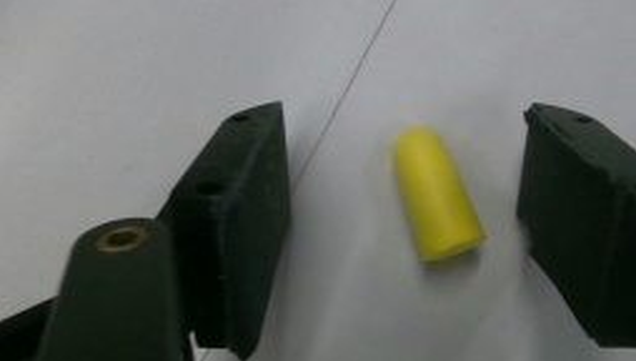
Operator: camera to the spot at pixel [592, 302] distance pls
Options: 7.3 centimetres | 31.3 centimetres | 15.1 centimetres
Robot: 7.3 centimetres
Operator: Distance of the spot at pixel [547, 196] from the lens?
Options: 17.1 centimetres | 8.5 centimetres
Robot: 8.5 centimetres
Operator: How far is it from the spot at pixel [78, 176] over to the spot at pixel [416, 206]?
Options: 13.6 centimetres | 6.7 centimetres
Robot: 6.7 centimetres
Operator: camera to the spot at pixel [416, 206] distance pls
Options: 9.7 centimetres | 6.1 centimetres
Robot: 9.7 centimetres
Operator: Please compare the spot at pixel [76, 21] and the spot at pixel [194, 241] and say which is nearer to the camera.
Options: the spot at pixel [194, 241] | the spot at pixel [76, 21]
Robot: the spot at pixel [194, 241]
